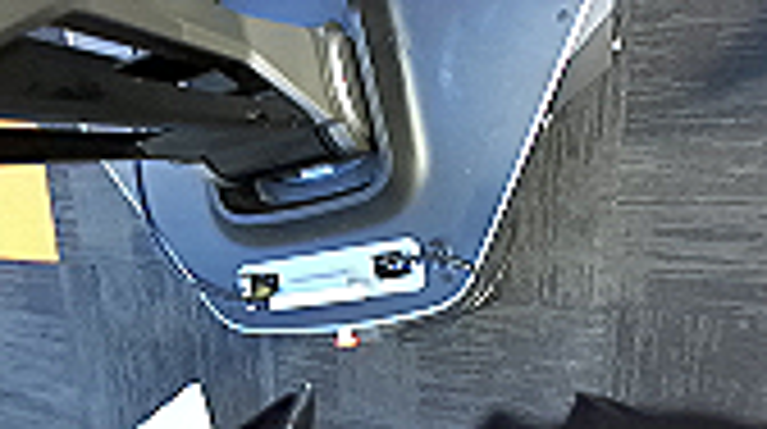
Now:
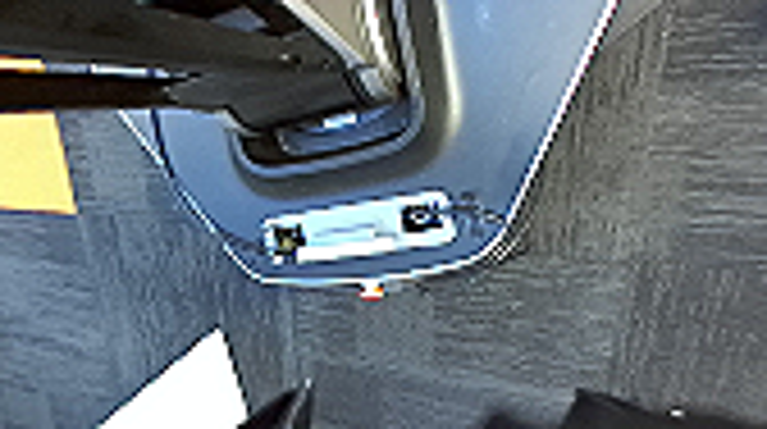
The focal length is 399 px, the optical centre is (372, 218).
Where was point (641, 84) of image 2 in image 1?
[605, 138]
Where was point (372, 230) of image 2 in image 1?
[345, 276]
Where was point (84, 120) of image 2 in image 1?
[71, 172]
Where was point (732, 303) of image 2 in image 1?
[713, 349]
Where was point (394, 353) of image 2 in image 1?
[380, 406]
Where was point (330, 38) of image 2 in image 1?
[298, 98]
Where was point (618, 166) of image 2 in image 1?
[590, 215]
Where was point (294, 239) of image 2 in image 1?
[269, 286]
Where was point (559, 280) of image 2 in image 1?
[540, 327]
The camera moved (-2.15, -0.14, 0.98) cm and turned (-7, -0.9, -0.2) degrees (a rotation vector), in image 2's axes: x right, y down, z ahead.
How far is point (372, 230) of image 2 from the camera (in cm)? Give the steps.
Match in image 1: (345, 276)
Lens distortion: small
Corrected for the turn = (345, 276) rotated by (7, 0.9, 0.2) degrees = (351, 227)
Shift in x = 351 - 372 = -21 px
Pixels from centre = 351 - 372 = -21 px
Depth = (focal length × move right - pixels from centre × move ahead) / shift = (399 × (-2.15) - (-21) × 0.98) / (-21) = (-857.85 - (-20.58)) / (-21) = -837.27 / (-21) = 39.9 cm
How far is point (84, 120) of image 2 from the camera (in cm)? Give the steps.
Match in image 1: (71, 172)
Lens distortion: small
Corrected for the turn = (71, 172) rotated by (7, 0.9, 0.2) degrees = (75, 121)
Shift in x = 75 - 84 = -9 px, too small to triangulate
Depth ≈ 90.2 cm
